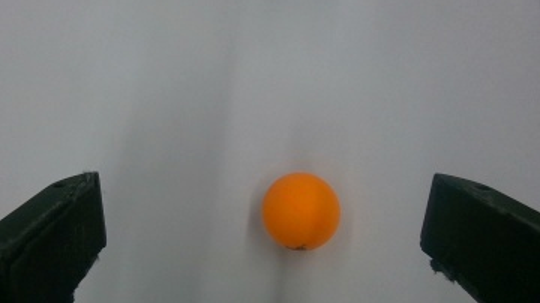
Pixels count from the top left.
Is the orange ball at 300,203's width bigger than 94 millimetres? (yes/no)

No

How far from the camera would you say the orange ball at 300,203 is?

Approximately 0.159 metres

